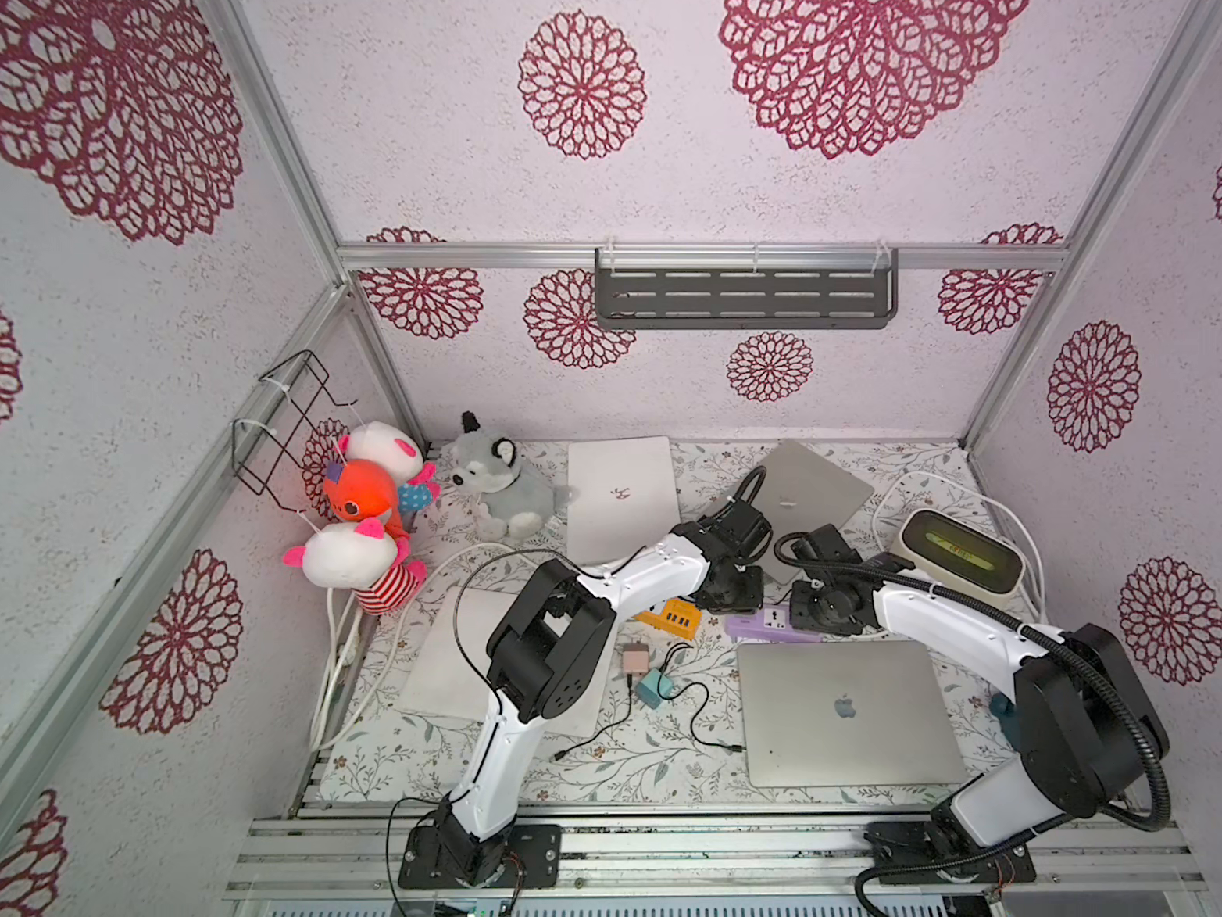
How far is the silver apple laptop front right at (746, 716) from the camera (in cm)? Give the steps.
Edges: (737, 644), (754, 789)
Real size ≈ 21.6 cm
Size in the image = √((754 − 737)² + (789 − 644)²) = 146 px
Focal length ≈ 580 px
Depth = focal length × real size ÷ size in the image = 580 × 21.6 ÷ 146 = 85.8 cm
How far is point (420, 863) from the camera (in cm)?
74.2
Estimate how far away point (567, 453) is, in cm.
121.5
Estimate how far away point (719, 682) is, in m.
0.909
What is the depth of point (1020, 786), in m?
0.545
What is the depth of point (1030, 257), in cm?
94.7
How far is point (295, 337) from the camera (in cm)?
86.3
